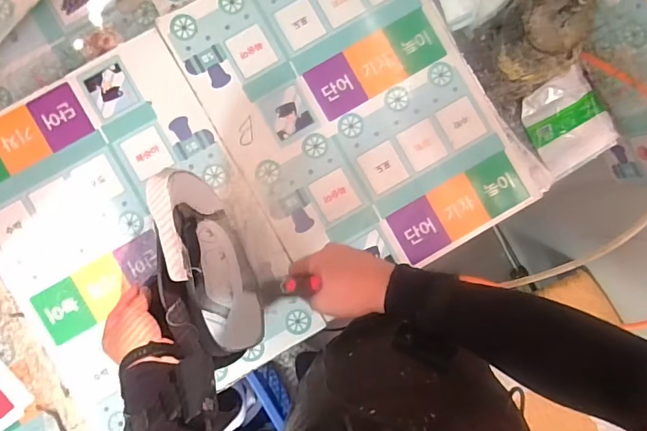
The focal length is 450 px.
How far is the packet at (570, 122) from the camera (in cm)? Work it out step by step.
Edges: (544, 84), (591, 160)
Actual size ≈ 14.2 cm
Size in pixels = sqrt((591 - 544)^2 + (160 - 84)^2) = 89 px
Depth = focal length * actual size / size in pixels = 450 * 14.2 / 89 = 71.8 cm
